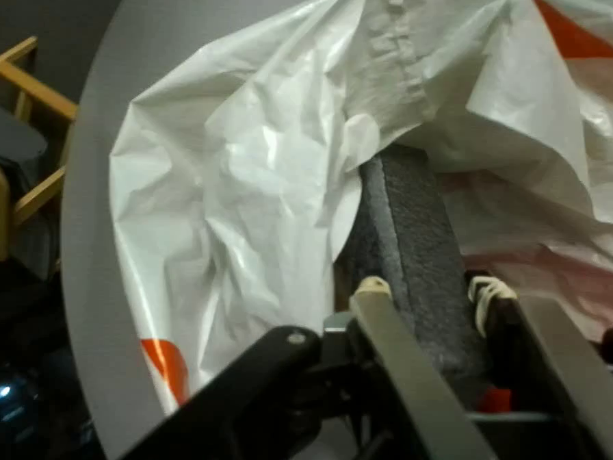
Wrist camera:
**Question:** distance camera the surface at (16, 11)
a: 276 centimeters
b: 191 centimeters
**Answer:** b

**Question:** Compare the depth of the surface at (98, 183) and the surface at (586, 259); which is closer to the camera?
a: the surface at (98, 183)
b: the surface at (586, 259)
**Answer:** b

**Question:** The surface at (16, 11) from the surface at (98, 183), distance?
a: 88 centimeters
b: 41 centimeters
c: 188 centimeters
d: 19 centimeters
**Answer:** c

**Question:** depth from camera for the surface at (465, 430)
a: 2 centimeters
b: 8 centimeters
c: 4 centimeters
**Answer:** b

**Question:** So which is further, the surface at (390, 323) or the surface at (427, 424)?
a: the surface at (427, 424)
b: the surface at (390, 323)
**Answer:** b

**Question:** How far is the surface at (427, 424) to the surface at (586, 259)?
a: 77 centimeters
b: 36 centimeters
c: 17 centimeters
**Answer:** c

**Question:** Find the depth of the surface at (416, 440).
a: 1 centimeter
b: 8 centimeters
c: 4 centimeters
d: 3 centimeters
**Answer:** b

